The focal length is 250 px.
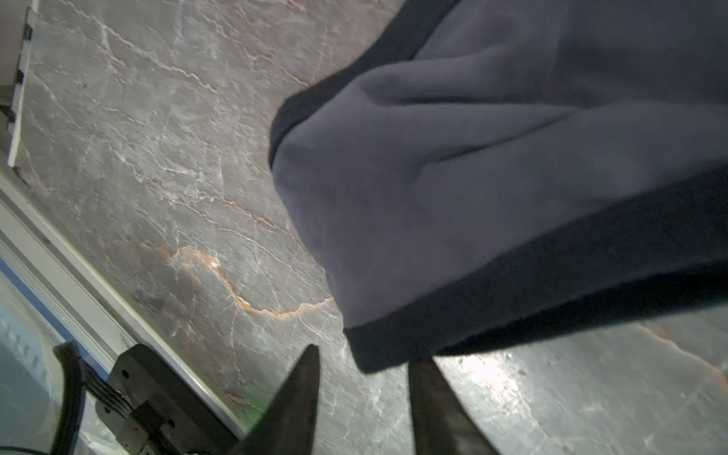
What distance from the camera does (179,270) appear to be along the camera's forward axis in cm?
14.1

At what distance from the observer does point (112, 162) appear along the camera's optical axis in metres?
0.14

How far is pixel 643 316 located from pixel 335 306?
115 mm

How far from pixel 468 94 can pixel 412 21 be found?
32mm

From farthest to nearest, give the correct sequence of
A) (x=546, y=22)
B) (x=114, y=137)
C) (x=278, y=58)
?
1. (x=114, y=137)
2. (x=278, y=58)
3. (x=546, y=22)

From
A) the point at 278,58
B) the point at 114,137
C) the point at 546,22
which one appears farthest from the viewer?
the point at 114,137

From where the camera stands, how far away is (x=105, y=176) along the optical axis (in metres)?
0.14

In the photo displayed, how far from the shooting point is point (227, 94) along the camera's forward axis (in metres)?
0.11

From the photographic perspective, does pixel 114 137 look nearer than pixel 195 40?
No

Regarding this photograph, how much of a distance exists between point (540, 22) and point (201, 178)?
15.0cm

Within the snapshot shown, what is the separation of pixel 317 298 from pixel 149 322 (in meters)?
0.12

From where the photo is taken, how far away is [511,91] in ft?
0.29

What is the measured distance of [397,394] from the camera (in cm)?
12.0

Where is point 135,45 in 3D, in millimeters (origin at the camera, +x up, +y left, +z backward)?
(79, 109, -122)

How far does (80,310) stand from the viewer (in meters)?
0.17

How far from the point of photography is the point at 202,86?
0.383ft

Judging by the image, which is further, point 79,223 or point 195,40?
point 79,223

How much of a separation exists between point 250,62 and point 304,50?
0.084ft

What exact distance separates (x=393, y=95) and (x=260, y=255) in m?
0.09

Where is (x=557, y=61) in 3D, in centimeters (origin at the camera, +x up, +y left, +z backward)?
(4.9, -6.5, -8.4)

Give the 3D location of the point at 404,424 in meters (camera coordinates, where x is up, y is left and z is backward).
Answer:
(-0.092, -0.020, -0.123)

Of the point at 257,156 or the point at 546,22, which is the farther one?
the point at 257,156

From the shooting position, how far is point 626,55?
79 millimetres
